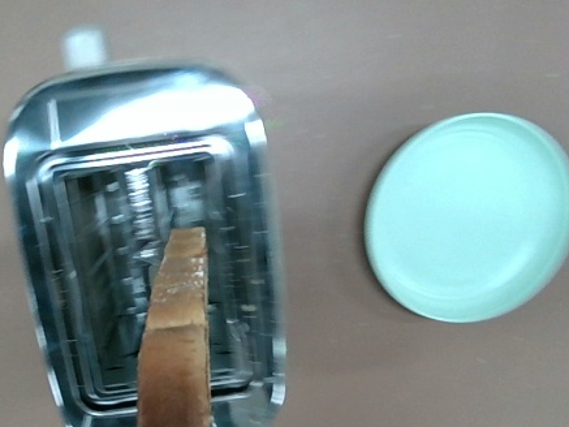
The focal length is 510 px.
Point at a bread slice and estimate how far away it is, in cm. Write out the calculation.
Location: (175, 396)
Edge pixels: (139, 356), (208, 356)
Span in pixels = 208 − 139 = 69 px
Physical span ≈ 1.8 cm
Distance from the camera = focal length × physical span / span in pixels = 510 × 1.8 / 69 = 13.3 cm
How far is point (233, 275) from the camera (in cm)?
30.9
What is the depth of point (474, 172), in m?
0.479
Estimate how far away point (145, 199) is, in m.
0.294
